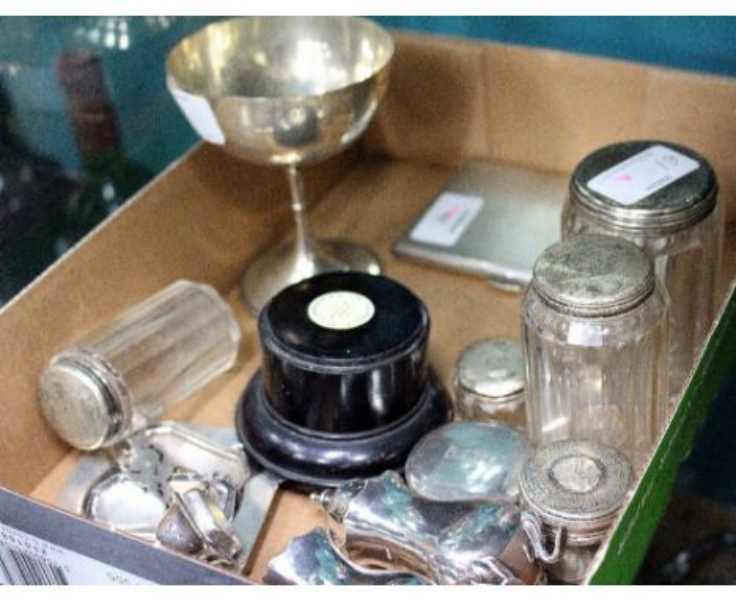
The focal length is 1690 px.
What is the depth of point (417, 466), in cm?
68.2
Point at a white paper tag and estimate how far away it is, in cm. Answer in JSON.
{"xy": [642, 175], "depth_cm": 71.5}
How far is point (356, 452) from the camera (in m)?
0.698
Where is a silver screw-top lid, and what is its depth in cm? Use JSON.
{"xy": [651, 173], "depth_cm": 71.6}
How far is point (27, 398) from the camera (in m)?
0.719
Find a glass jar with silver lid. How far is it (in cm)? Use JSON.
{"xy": [662, 228], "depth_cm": 69.7}
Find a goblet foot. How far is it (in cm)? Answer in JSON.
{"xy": [301, 268], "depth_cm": 81.9}
